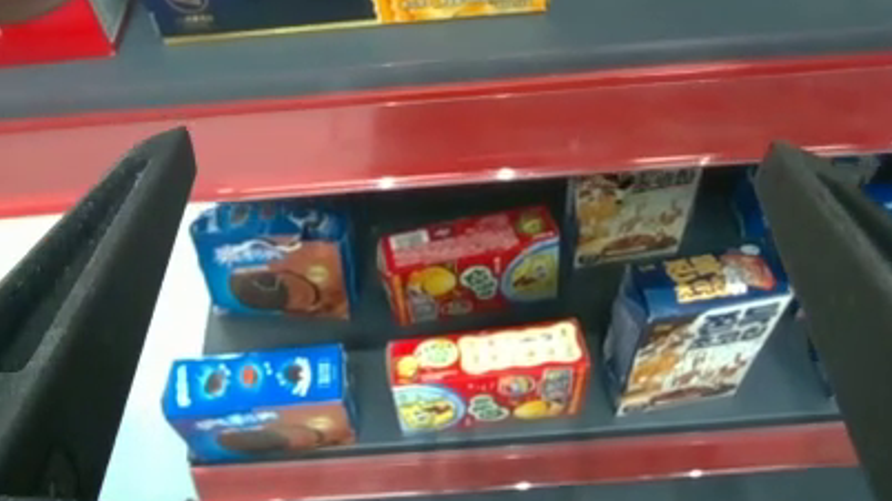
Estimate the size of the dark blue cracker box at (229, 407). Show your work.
Actual span ~ 13.0 cm
Endpoints: (165, 414), (346, 396)
Span in the image = sqrt((346 - 165)**2 + (414 - 396)**2) = 182 px
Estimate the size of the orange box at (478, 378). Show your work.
Actual span ~ 13.9 cm
Endpoints: (394, 388), (588, 365)
Span in the image = sqrt((588 - 394)**2 + (388 - 365)**2) = 195 px
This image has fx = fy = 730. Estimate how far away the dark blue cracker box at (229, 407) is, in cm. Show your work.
Depth = focal length * actual span / span in the image = 730 * 13.0 / 182 = 52.1 cm
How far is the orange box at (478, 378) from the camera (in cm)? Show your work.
Depth = focal length * actual span / span in the image = 730 * 13.9 / 195 = 52.0 cm
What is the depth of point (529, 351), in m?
0.526
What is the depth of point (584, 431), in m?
0.548
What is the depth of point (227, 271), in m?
0.576
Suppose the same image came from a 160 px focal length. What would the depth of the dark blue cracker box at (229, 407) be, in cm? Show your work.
Depth = focal length * actual span / span in the image = 160 * 13.0 / 182 = 11.4 cm
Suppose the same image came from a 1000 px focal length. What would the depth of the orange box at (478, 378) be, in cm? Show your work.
Depth = focal length * actual span / span in the image = 1000 * 13.9 / 195 = 71.3 cm
